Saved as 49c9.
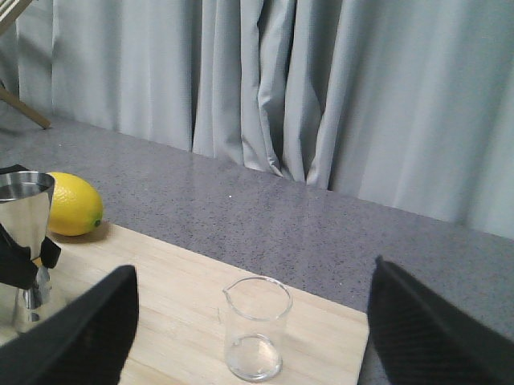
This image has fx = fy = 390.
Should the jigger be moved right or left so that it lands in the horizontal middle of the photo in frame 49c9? right
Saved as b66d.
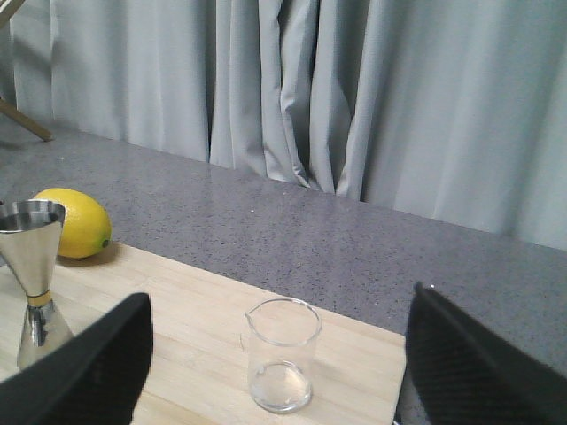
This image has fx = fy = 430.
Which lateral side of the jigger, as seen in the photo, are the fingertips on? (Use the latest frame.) right
